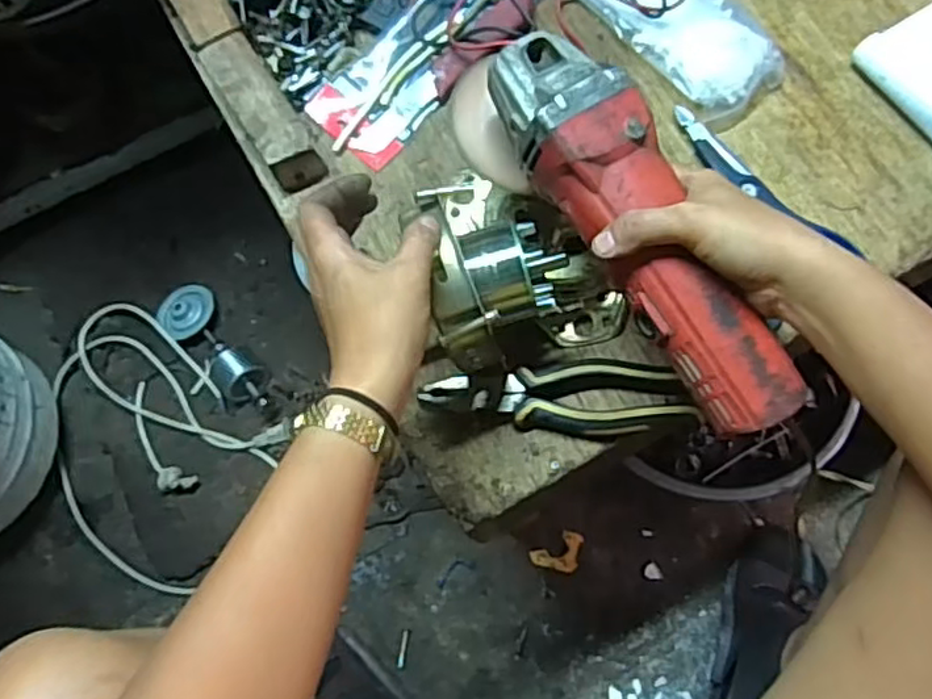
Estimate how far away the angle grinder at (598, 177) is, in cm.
45.3
